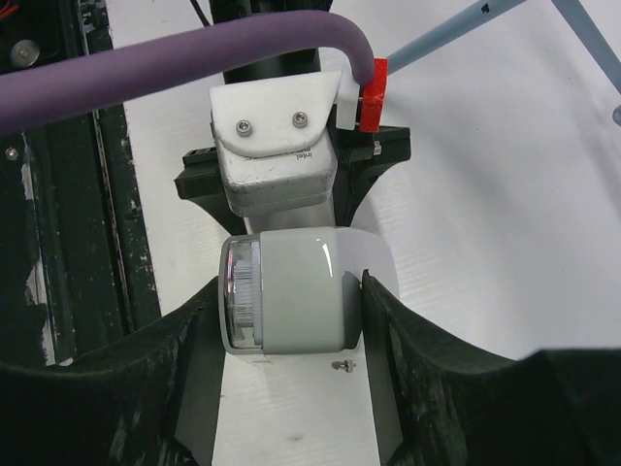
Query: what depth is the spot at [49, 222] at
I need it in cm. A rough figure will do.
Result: 34 cm
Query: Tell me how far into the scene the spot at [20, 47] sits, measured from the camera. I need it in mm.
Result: 368 mm
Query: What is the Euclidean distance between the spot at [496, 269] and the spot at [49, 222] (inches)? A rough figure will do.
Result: 15 in
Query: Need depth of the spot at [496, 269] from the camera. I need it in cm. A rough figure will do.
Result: 30 cm
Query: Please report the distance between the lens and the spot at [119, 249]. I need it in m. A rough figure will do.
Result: 0.34 m
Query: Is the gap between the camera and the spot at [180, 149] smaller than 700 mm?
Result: yes
